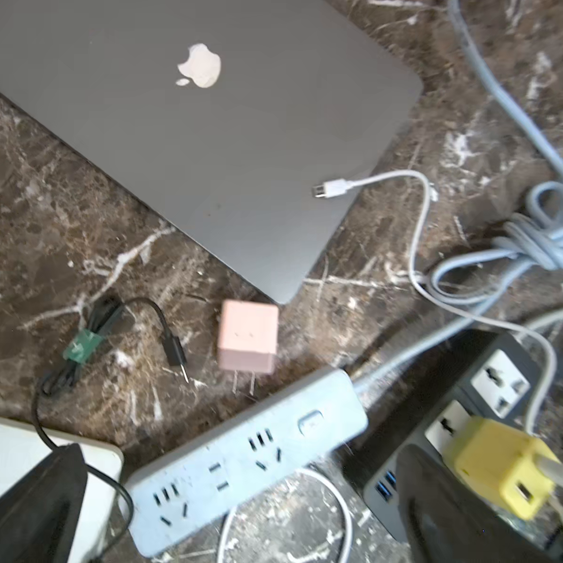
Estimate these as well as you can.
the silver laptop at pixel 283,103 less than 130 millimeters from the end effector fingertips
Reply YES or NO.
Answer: NO
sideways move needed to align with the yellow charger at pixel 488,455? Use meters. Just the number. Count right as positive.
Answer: 0.157
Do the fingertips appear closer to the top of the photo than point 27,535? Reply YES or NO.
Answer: YES
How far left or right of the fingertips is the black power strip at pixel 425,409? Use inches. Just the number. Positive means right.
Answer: 5.4
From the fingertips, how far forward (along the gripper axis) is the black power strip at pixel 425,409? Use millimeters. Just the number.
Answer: 105
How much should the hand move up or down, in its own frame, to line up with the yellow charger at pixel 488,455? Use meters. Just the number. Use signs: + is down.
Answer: 0.091
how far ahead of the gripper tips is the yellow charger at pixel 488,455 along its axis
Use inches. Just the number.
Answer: 2.7
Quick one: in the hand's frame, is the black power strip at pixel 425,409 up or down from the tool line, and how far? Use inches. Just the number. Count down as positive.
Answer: 3.7
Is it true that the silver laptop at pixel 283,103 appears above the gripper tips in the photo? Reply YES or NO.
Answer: YES
